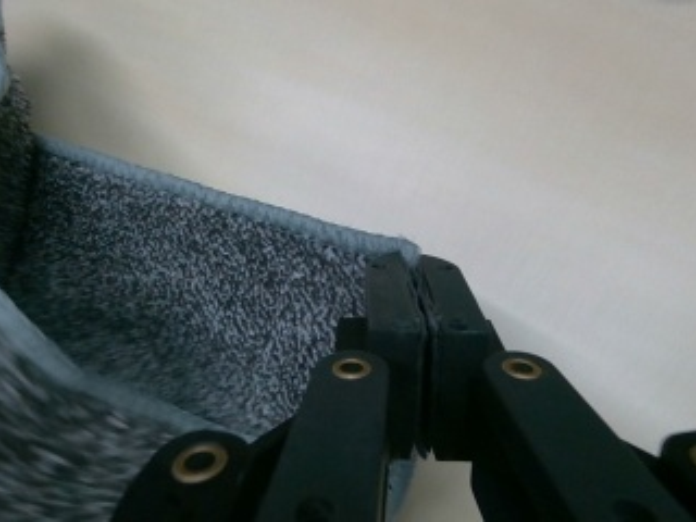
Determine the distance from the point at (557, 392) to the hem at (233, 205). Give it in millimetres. 135 mm
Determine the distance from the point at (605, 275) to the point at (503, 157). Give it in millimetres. 56 mm
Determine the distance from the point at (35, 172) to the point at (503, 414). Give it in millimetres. 202 mm
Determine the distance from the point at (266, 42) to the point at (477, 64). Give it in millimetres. 94 mm
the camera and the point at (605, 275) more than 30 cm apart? nope
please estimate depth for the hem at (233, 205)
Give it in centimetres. 17.4 cm
